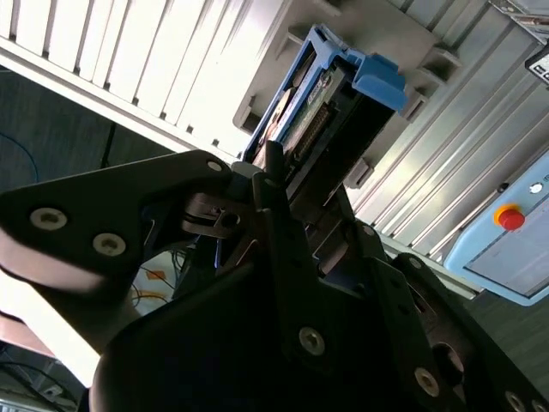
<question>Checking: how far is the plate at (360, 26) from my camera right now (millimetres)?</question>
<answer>390 mm</answer>
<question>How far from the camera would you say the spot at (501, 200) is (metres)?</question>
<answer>0.468 m</answer>
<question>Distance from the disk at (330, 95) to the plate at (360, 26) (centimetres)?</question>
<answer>32.0 cm</answer>
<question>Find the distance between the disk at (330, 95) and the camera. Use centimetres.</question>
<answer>12.7 cm</answer>
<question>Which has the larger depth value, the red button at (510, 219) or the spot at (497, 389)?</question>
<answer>the red button at (510, 219)</answer>
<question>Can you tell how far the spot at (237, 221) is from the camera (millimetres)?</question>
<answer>115 mm</answer>
